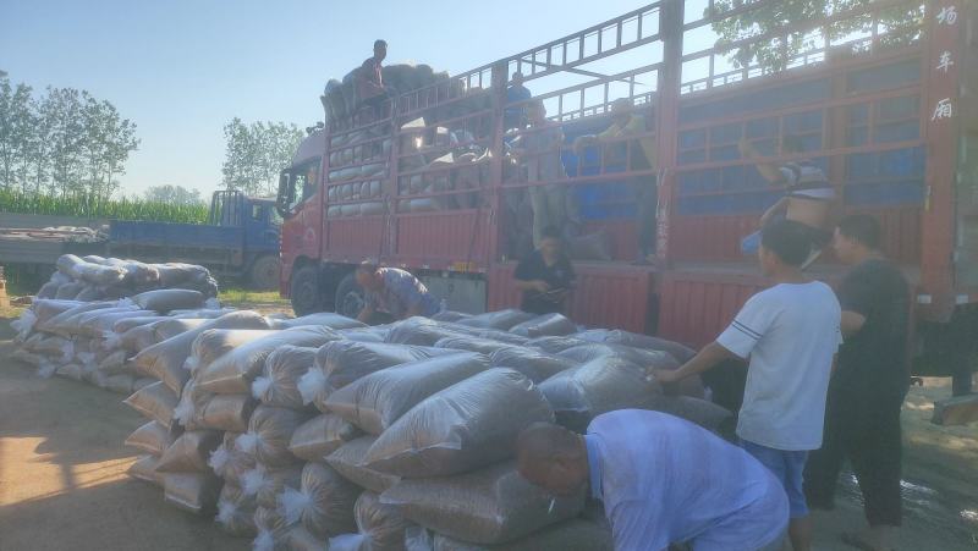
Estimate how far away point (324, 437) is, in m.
2.699
